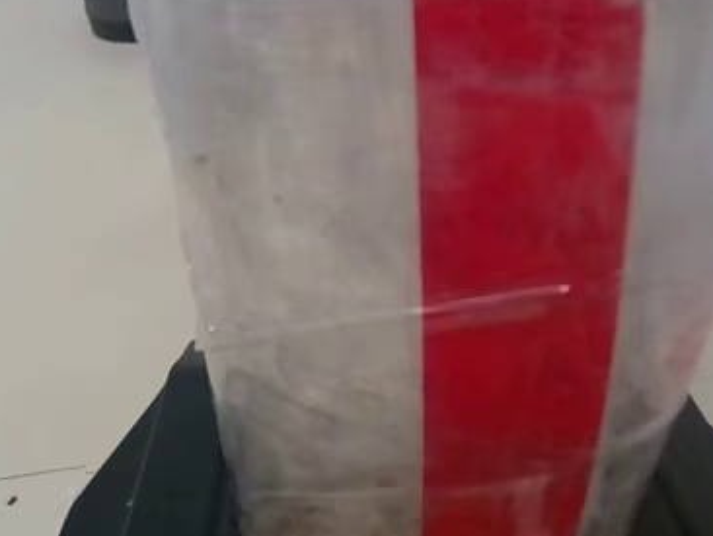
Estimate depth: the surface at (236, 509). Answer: 6.4cm
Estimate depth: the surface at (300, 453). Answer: 6.1cm
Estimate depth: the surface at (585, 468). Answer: 6.1cm
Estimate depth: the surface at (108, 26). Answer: 40.9cm
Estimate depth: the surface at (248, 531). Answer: 6.5cm
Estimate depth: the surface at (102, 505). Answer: 6.2cm
